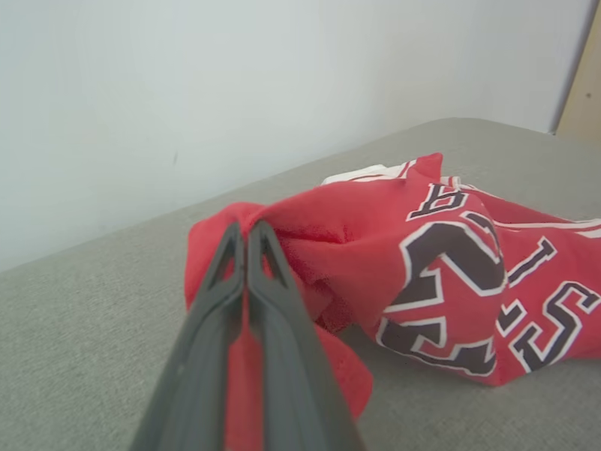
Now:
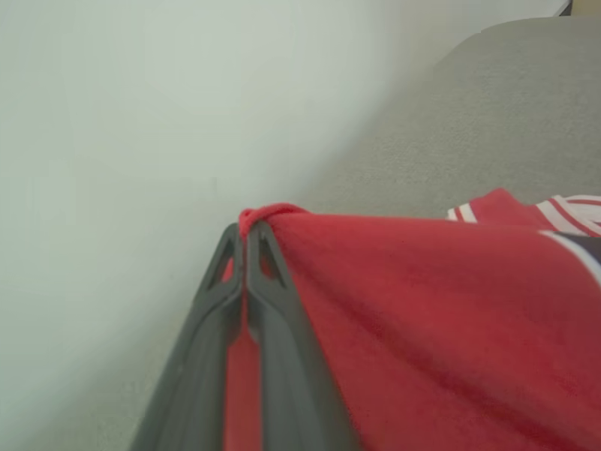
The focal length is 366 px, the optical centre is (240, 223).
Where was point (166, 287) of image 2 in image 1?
[102, 234]
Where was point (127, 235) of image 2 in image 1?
[84, 172]
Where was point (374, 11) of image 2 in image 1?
[366, 76]
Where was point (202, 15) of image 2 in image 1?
[215, 17]
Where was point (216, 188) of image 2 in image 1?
[179, 166]
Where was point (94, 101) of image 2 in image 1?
[98, 47]
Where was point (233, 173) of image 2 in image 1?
[199, 159]
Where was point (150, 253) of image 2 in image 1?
[99, 197]
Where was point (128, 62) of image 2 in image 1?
[139, 28]
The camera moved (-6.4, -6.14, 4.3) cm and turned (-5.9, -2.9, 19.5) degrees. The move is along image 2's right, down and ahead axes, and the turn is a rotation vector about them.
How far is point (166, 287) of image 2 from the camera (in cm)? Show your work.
In image 1: (102, 234)
Lens distortion: small
Without the rotation = (102, 234) rotated by (5.9, 2.9, -19.5) degrees = (128, 239)
Disparity in y = 239 − 287 = -48 px
Pixels from centre = 239 − 223 = 16 px
Depth = (focal length × move down − pixels from centre × move ahead) ÷ disparity = (366 × (-6.14) − 16 × 4.3) ÷ (-48) = (-2247.24 − 68.8) ÷ (-48) = -2316.04 ÷ (-48) = 48.3 cm
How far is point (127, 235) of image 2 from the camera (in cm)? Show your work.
In image 1: (84, 172)
Lens distortion: small
Without the rotation = (84, 172) rotated by (5.9, 2.9, -19.5) degrees = (89, 187)
Disparity in y = 187 − 235 = -48 px
Pixels from centre = 187 − 223 = -36 px
Depth = (focal length × move down − pixels from centre × move ahead) ÷ disparity = (366 × (-6.14) − (-36) × 4.3) ÷ (-48) = (-2247.24 − (-154.8)) ÷ (-48) = -2092.44 ÷ (-48) = 43.6 cm
